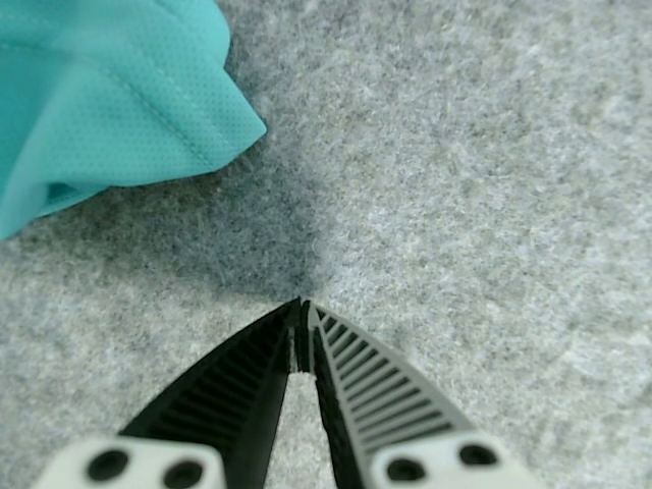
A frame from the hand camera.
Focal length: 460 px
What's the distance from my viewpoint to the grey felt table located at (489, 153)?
12.3 cm

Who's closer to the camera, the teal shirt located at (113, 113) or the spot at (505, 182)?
the teal shirt located at (113, 113)

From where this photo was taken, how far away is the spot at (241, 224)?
12.5 cm

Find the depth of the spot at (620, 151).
12.5 cm

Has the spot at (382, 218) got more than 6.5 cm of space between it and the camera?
yes

